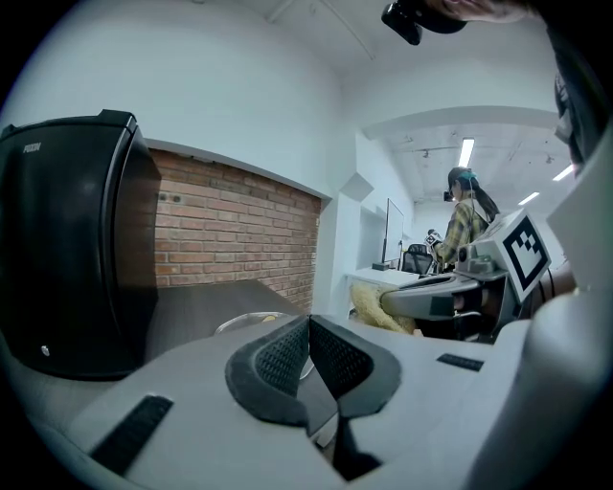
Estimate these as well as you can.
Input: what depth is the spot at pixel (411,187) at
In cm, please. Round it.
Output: About 379 centimetres
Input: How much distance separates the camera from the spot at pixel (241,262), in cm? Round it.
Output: About 85 centimetres
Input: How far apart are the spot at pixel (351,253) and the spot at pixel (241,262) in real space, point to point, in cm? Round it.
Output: About 99 centimetres
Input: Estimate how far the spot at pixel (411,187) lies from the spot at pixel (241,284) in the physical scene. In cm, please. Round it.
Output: About 511 centimetres
